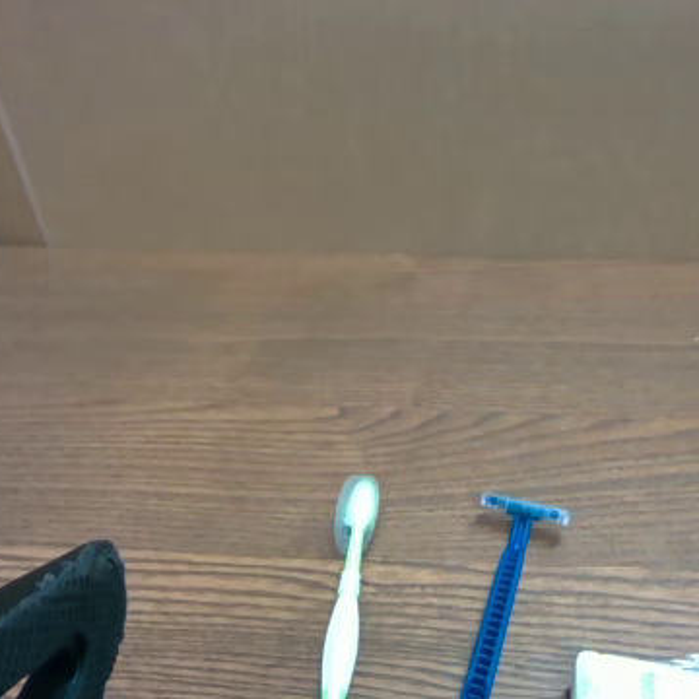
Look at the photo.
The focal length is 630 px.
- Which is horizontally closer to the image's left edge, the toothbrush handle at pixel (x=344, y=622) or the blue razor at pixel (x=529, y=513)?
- the toothbrush handle
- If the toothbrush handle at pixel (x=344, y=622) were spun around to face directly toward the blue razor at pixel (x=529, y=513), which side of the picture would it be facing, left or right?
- right
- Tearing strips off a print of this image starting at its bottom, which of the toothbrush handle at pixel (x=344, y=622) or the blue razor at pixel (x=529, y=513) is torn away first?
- the toothbrush handle
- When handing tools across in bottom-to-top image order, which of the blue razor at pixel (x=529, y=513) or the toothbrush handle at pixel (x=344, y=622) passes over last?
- the blue razor
